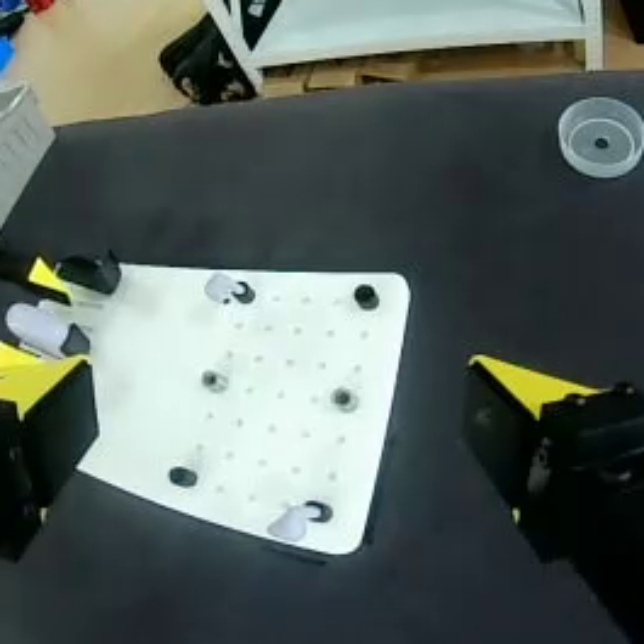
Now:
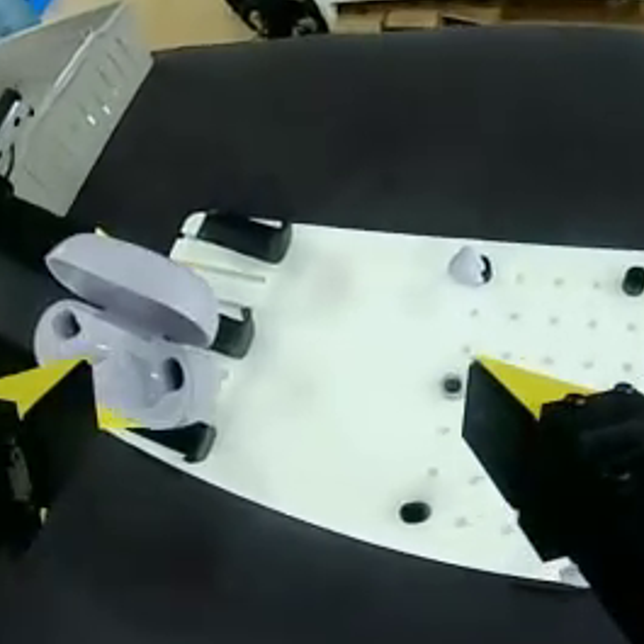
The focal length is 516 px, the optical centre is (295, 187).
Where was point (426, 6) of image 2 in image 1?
[347, 65]
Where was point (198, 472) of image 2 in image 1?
hidden
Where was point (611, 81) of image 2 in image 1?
[393, 131]
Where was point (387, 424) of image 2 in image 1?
[172, 411]
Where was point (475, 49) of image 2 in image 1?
[286, 115]
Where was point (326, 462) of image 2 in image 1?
[131, 441]
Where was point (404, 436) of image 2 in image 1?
[183, 420]
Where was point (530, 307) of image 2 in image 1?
[283, 322]
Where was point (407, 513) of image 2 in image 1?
[174, 477]
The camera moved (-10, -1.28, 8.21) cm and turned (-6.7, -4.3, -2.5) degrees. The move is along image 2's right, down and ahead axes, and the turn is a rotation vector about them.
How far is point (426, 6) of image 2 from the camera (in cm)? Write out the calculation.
Same point in image 1: (347, 65)
Lens distortion: too large to triangulate
Depth by eye ≈ 152.4 cm
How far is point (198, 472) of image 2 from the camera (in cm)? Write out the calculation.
Same point in image 1: hidden, so can't triangulate
Depth by eye ≈ 24.2 cm
